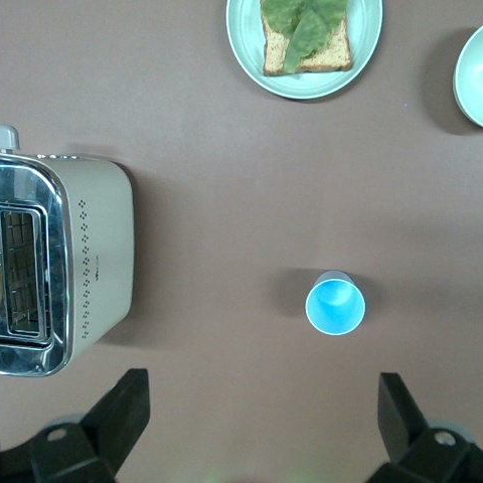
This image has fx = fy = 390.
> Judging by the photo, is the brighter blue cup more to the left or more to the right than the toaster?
Right.
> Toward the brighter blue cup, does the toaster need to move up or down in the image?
Down.
